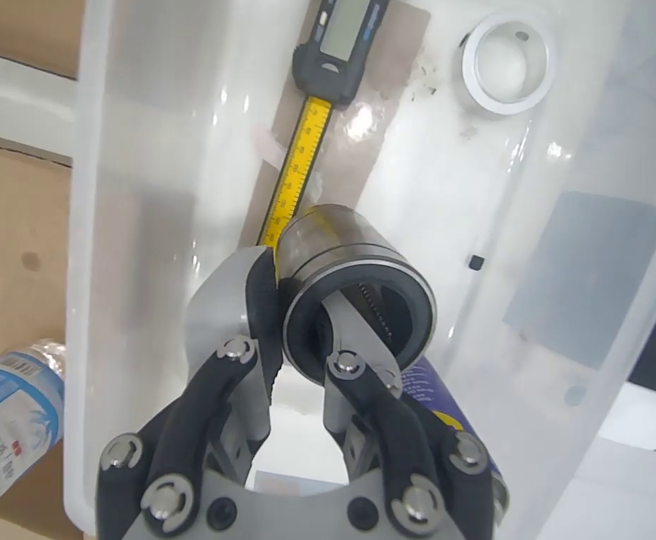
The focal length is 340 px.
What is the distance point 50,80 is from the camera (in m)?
0.17

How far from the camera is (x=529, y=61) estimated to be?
184 millimetres

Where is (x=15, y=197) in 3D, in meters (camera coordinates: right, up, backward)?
(-0.194, 0.046, -0.184)

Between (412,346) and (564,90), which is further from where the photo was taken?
(564,90)

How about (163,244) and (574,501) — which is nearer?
(163,244)

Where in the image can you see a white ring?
(505,65)

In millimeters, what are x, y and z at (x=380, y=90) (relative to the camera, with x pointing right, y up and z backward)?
(28, 97, -184)

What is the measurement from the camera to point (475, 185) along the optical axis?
19.8 centimetres

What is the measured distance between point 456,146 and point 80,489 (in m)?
0.24

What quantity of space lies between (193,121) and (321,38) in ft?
0.24

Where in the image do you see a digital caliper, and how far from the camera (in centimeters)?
(334,45), 16.1 centimeters

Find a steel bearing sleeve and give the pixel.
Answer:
(356, 276)

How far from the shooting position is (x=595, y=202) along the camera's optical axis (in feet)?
0.67

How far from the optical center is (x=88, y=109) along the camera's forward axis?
0.301 feet

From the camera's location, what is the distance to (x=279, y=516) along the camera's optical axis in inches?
2.27

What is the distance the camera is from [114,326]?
12.7cm

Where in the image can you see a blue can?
[446,411]

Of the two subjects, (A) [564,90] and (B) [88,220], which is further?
(A) [564,90]

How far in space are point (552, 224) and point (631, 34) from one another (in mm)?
109

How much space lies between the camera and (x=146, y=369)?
0.573 feet

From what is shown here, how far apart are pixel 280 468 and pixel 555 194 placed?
253mm
